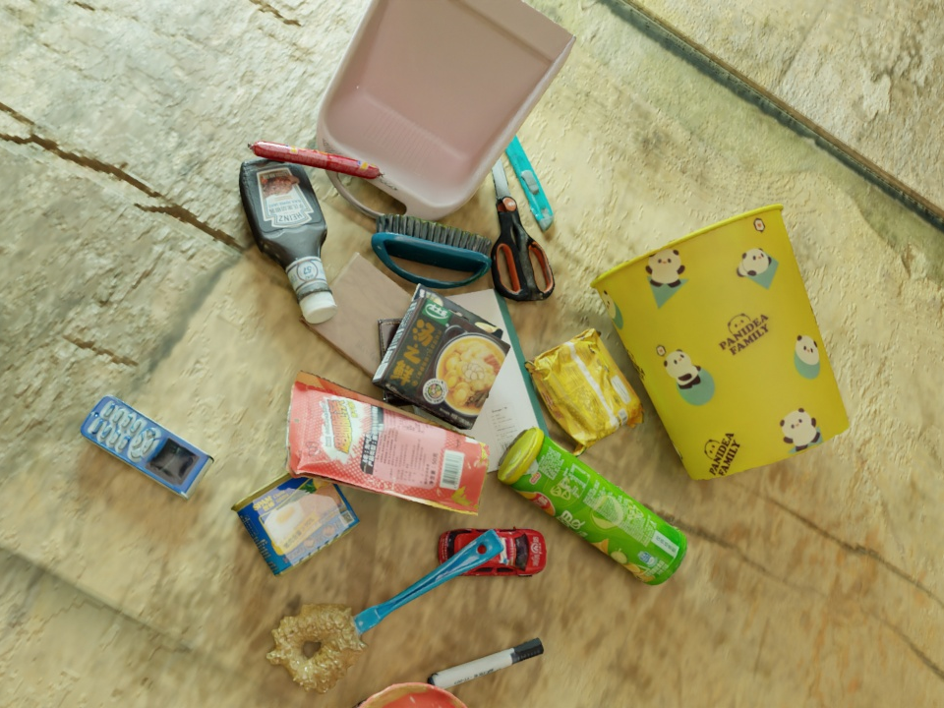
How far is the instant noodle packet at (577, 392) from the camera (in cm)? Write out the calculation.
Edge pixels: (559, 345), (610, 434)
Actual size across the line of sight ≈ 12.0 cm
Size in the image = sqrt((610 - 559)^2 + (434 - 345)^2) = 103 px
Focal length ≈ 900 px
Distance from the camera = focal length * actual size / size in the image = 900 * 12.0 / 103 = 104.9 cm
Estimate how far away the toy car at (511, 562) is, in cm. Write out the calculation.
Edge pixels: (436, 551), (546, 551)
Actual size across the line of sight ≈ 11.7 cm
Size in the image = 546 - 436 = 110 px
Distance from the camera = focal length * actual size / size in the image = 900 * 11.7 / 110 = 95.7 cm
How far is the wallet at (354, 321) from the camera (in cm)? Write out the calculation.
Edge pixels: (388, 276), (334, 348)
Actual size across the line of sight ≈ 9.9 cm
Size in the image = sqrt((388 - 334)^2 + (348 - 276)^2) = 90 px
Distance from the camera = focal length * actual size / size in the image = 900 * 9.9 / 90 = 99.0 cm
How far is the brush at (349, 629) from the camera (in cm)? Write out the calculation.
Edge pixels: (295, 681), (488, 530)
Actual size across the line of sight ≈ 24.1 cm
Size in the image = sqrt((488 - 295)^2 + (681 - 530)^2) = 245 px
Distance from the camera = focal length * actual size / size in the image = 900 * 24.1 / 245 = 88.5 cm
